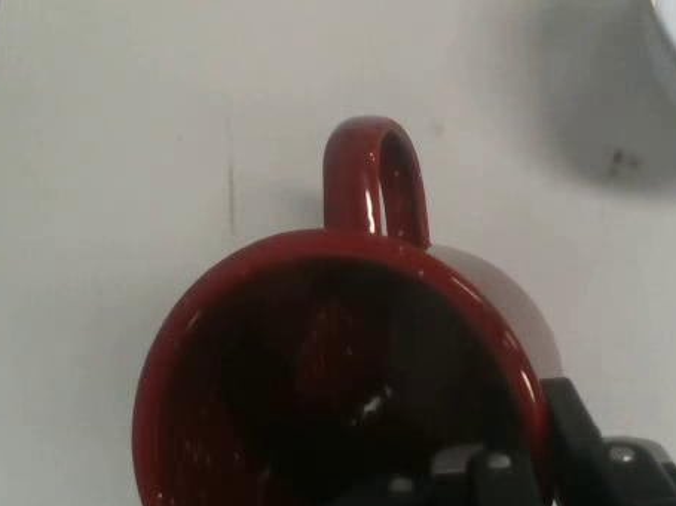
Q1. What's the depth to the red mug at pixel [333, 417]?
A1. It's roughly 24.0 centimeters from the lens.

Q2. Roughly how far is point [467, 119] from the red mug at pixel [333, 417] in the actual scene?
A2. Looks like 15.0 centimeters.

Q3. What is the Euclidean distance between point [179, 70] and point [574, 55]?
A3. Close to 15.9 centimeters.

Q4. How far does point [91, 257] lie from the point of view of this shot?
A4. I'd say 38.8 centimeters.

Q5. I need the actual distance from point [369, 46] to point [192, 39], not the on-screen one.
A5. Looks like 7.5 centimeters.

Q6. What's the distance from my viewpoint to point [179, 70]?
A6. Around 37.7 centimeters.

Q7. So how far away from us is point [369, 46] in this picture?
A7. 35.4 centimeters.

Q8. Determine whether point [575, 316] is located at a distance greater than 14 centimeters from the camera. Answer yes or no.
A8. Yes.

